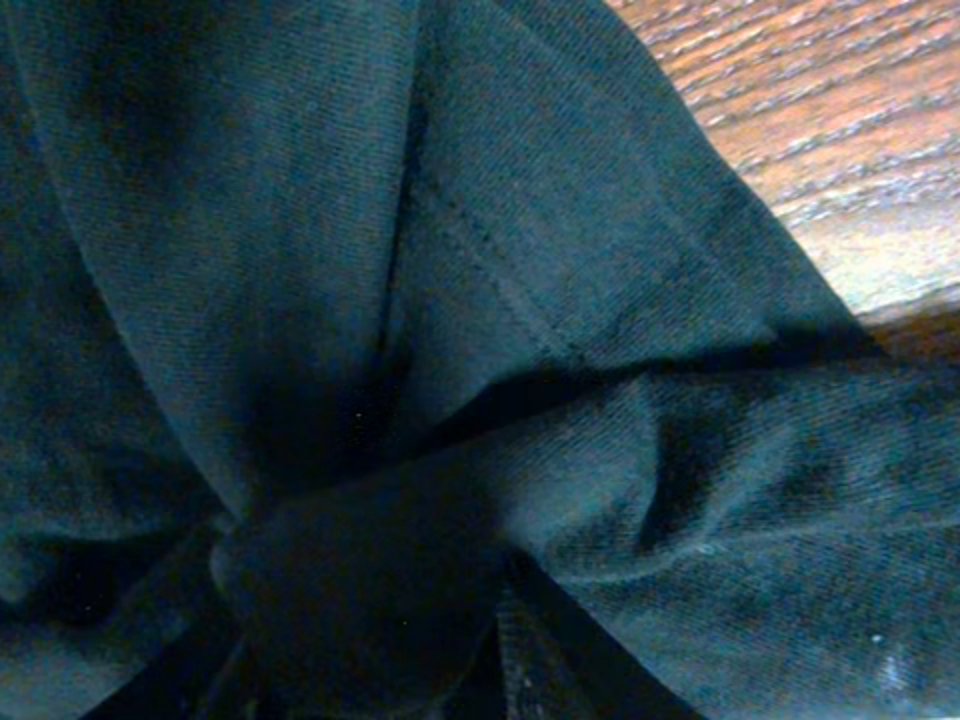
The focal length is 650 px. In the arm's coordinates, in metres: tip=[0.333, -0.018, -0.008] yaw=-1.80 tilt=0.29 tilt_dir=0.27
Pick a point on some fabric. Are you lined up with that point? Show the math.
Fabric: pixel (335, 397)
Spot straight below the gripper: (392, 595)
Error right in the image ≈ -0.009 m
Error up in the image ≈ 0.029 m
Image right, in the arm's axes = (cos(yaw), sin(yaw)) = (cos(-1.80), sin(-1.80)) = (-0.227, -0.974)
Image up, in the arm's axes = (-sin(yaw), cos(yaw)) = (0.974, -0.227)
Move = error right × image right + error up × image up = -0.009 × (-0.227, -0.974) + 0.029 × (0.974, -0.227) = (0.030, 0.002) m
Goal = tip + move = (0.333, -0.018) + (0.030, 0.002) = (0.363, -0.016) m
Length of the move = √(0.030² + 0.002²) = 0.030 m
Lined up (within 0.02 m)? 0.030 ≥ 0.02, so no
